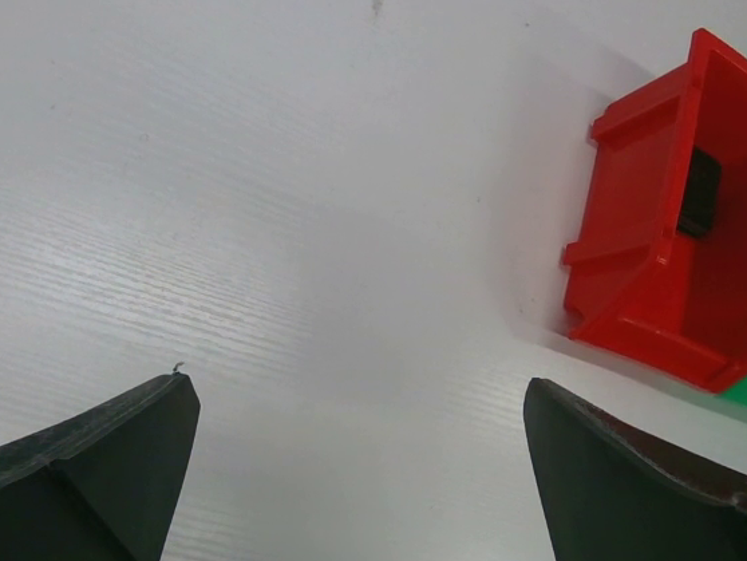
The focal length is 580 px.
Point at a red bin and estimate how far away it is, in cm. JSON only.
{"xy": [688, 259], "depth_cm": 40.2}
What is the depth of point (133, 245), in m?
0.27
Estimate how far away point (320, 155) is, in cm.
30.6
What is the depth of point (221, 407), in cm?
27.7
